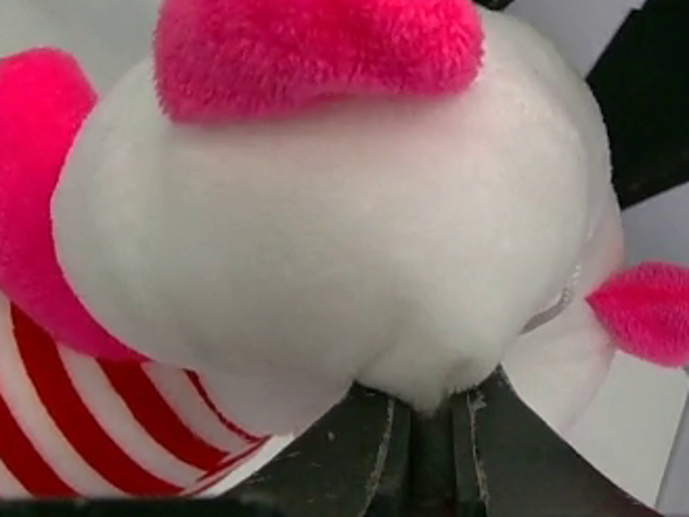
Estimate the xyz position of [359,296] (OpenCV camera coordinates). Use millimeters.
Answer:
(2, 5, 106)

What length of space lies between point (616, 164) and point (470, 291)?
6.9 cm

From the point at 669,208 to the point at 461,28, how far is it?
711mm

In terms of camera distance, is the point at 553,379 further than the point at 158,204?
Yes

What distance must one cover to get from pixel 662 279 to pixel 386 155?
0.069 m

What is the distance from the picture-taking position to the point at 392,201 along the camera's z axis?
10.2 centimetres

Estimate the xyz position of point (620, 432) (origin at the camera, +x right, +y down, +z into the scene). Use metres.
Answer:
(0.251, 0.158, 0.721)

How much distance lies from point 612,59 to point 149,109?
0.107 meters

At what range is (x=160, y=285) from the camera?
0.378ft

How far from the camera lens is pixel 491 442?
0.093 metres

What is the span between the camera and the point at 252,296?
11.0 cm

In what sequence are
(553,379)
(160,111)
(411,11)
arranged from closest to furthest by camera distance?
(411,11) → (160,111) → (553,379)

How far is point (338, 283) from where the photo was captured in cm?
10.6

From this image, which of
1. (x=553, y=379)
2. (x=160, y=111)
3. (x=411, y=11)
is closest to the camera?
(x=411, y=11)

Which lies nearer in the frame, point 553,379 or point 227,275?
point 227,275

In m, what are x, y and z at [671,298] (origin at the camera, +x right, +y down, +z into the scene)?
(0.059, 0.007, 0.142)

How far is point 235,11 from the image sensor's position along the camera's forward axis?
0.088m

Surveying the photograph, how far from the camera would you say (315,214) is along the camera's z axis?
0.103 meters

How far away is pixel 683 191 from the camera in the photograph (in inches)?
28.10

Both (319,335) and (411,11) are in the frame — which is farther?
(319,335)

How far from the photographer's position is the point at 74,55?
469mm

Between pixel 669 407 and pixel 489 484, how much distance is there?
0.772 metres
